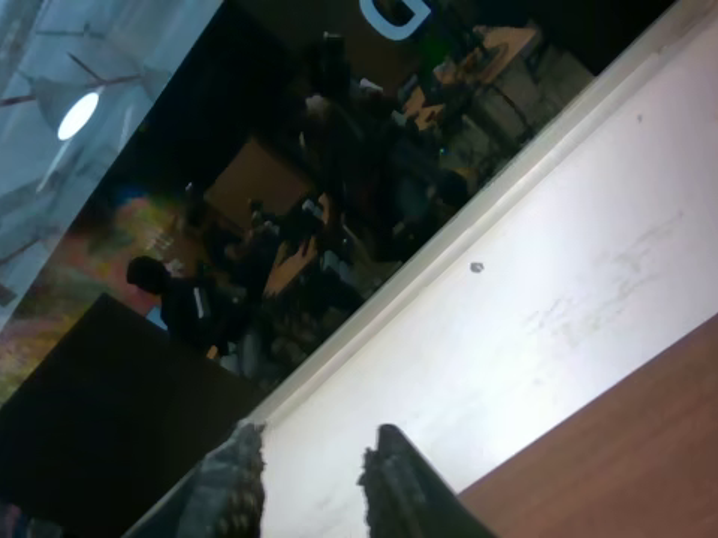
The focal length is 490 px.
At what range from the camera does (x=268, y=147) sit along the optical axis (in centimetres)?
224.5

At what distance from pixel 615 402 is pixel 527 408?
13.1cm

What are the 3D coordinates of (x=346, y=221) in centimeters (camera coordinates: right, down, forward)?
(-6.3, -21.6, 224.0)

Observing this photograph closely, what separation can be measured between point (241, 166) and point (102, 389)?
4.271ft

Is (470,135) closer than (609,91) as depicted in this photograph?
No

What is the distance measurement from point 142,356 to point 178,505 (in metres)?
1.53

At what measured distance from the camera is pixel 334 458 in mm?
869

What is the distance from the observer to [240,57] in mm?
2120

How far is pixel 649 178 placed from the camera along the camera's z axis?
0.68 meters

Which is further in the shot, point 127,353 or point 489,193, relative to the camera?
point 127,353

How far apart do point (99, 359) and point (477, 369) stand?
3.534 ft

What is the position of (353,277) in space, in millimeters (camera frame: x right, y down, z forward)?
(-29, 38, 2230)

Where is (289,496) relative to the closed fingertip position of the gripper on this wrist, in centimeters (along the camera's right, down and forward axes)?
(-12.4, 39.6, 81.2)

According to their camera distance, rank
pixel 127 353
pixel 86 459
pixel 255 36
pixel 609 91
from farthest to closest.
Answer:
pixel 255 36 → pixel 127 353 → pixel 86 459 → pixel 609 91

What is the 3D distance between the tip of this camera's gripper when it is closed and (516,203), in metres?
0.64

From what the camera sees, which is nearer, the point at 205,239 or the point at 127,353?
the point at 127,353

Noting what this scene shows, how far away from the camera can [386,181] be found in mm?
2195

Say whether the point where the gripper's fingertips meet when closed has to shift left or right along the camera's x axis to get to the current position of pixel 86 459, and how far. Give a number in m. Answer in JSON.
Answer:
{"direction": "left", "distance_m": 0.654}

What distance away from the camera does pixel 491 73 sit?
2113 millimetres

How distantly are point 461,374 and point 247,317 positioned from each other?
1653 millimetres

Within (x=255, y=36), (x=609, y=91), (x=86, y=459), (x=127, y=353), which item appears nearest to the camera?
(x=609, y=91)

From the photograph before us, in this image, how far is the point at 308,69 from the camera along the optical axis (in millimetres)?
2139

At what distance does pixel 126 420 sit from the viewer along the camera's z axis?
124.9cm

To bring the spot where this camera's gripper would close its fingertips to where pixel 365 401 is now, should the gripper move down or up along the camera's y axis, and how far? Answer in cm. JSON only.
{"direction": "down", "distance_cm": 18.7}

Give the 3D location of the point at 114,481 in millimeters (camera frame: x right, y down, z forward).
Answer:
(-592, 516, 1123)

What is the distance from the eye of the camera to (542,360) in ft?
2.61

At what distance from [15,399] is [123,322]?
405 mm
